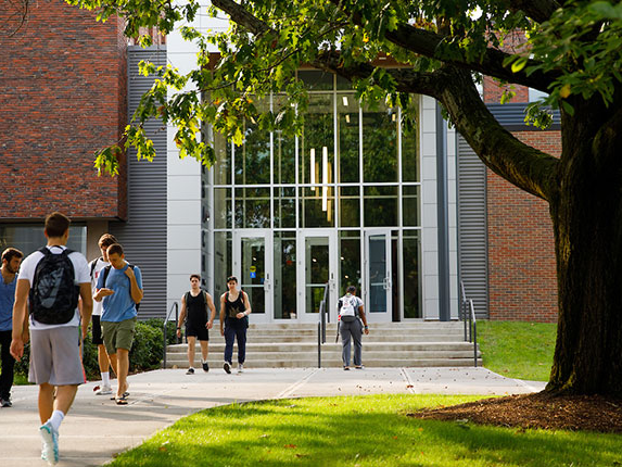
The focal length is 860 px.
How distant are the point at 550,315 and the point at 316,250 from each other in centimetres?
697

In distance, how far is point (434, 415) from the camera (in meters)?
8.48

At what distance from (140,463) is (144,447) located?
0.63m

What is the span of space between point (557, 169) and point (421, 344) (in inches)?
453

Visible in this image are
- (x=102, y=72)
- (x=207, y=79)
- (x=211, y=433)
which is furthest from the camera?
(x=102, y=72)

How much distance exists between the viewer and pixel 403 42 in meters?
8.40

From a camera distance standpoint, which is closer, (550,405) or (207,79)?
(550,405)

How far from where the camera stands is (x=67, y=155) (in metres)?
23.5

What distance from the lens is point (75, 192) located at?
923 inches

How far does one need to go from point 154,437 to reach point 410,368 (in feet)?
36.6

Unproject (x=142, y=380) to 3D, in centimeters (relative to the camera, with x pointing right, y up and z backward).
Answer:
(-281, -246, -1441)

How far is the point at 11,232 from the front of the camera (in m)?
24.9

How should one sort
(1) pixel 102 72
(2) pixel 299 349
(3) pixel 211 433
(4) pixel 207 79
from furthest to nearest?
1. (1) pixel 102 72
2. (2) pixel 299 349
3. (4) pixel 207 79
4. (3) pixel 211 433

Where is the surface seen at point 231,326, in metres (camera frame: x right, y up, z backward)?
(-1.44, -1.69, -15.68)

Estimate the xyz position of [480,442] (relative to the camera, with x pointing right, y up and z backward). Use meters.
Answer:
(1.35, -1.67, -6.90)

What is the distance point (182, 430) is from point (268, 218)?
1813 centimetres

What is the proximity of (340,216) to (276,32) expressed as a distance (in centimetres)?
1591

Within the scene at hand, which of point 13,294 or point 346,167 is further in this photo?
point 346,167

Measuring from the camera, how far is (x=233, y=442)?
6.98 metres

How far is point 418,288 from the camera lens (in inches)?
988

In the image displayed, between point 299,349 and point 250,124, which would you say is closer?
point 299,349

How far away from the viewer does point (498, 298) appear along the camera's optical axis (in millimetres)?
24937

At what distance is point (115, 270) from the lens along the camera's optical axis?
10.0 metres
